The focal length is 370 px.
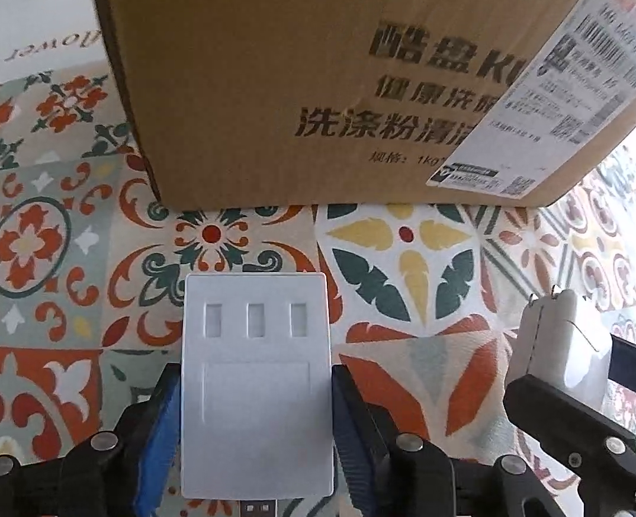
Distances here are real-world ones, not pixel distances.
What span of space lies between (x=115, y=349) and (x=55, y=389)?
3.3 centimetres

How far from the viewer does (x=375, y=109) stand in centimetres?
11.3

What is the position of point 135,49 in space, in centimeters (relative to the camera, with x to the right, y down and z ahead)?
(-4.4, -5.5, 7.4)

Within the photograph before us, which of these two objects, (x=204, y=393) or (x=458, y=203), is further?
(x=458, y=203)

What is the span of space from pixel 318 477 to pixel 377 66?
127 millimetres

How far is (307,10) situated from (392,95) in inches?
1.65

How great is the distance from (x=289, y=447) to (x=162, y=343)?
0.217 ft

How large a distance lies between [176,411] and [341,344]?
7.4cm

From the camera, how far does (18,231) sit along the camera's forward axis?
0.443 ft

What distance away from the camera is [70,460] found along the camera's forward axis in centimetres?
5.7

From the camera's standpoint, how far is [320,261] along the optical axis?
16.2 cm

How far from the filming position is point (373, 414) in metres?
0.094

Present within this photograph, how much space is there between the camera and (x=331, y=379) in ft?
0.375

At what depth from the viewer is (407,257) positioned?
17.3 centimetres

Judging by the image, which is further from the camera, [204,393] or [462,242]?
[462,242]

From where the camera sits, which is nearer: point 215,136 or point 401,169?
point 215,136

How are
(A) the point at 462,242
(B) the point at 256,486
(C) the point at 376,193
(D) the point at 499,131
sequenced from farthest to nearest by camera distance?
(A) the point at 462,242 → (C) the point at 376,193 → (D) the point at 499,131 → (B) the point at 256,486

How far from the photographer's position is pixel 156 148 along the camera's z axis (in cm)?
11.2

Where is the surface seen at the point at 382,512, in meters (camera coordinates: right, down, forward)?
(0.017, 0.054, 0.065)

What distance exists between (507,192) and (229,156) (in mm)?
147

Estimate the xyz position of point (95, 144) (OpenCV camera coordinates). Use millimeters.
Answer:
(-118, -65, 164)

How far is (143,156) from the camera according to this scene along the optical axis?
0.116m

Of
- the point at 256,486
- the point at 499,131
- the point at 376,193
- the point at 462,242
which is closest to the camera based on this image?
the point at 256,486
